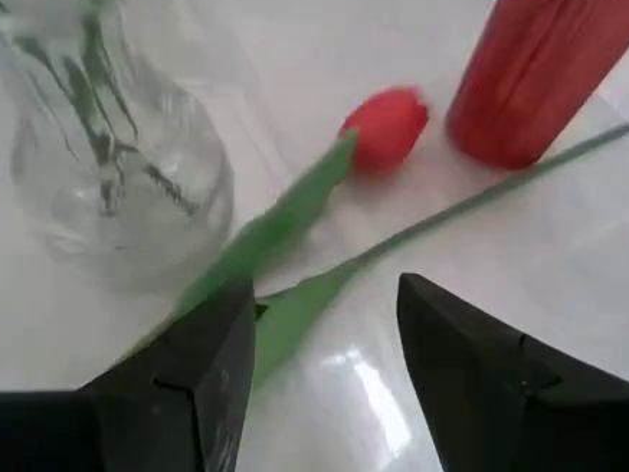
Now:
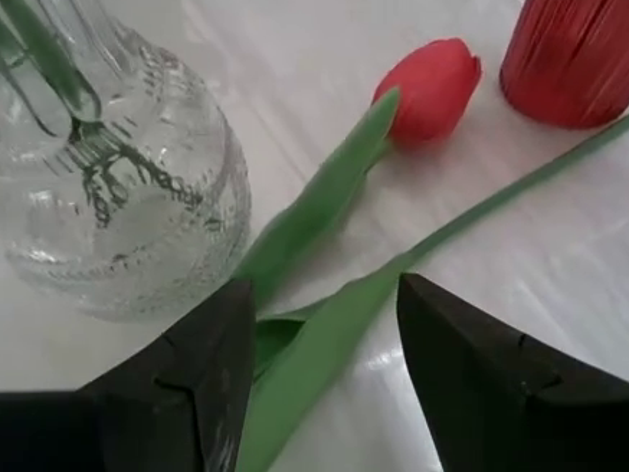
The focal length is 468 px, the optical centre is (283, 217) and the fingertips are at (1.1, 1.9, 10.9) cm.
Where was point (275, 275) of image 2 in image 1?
[251, 269]
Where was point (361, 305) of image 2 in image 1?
[315, 298]
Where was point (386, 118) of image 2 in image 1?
[347, 151]
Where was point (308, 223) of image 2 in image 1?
[279, 229]
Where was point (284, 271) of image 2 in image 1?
[255, 265]
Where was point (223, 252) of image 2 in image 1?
[208, 247]
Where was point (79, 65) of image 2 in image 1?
[128, 106]
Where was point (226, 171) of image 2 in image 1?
[220, 185]
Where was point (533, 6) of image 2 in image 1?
[471, 73]
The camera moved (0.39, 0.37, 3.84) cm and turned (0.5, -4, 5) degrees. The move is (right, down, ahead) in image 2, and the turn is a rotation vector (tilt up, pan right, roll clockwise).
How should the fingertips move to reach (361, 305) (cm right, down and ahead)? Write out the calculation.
Same point in image 1: (315, 298)
Lens distortion: small
With the camera's turn undone = (315, 298) rotated by (-0.5, 4, -5) degrees = (355, 298)
Disparity in y = 298 - 305 = -7 px, too small to triangulate
Estimated depth: about 15.9 cm
Right of the camera = (x - centre x) * depth / focal length = (361 - 283) * 15.9 / 468 = 2.6 cm
Down from the camera = (y - centre y) * depth / focal length = (305 - 217) * 15.9 / 468 = 3.0 cm
From the fingertips = (right, down, depth) - fingertips = (2.6, 3.0, 15.9) - (1.1, 1.9, 10.9) = (1.5, 1.1, 5.0) cm
Between the fingers? no
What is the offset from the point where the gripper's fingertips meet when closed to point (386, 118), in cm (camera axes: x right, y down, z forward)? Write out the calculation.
Same point in image 1: (347, 151)
Lens distortion: small
With the camera's turn undone = (347, 151) rotated by (-0.5, 4, -5) degrees = (375, 148)
Disparity in y = 148 - 118 = 30 px
Pixels from centre = 148 - 217 = -69 px
Depth = (focal length * move down - pixels from centre * move ahead) / disparity = (468 * 0.37 - (-69) * 3.84) / 30 = (173.16 - (-264.96)) / 30 = 438.12 / 30 = 14.6 cm
Right of the camera = (x - centre x) * depth / focal length = (386 - 283) * 14.6 / 468 = 3.2 cm
Down from the camera = (y - centre y) * depth / focal length = (118 - 217) * 14.6 / 468 = -3.1 cm
From the fingertips = (right, down, depth) - fingertips = (3.2, -3.1, 14.6) - (1.1, 1.9, 10.9) = (2.1, -5.0, 3.7) cm
Between the fingers? no
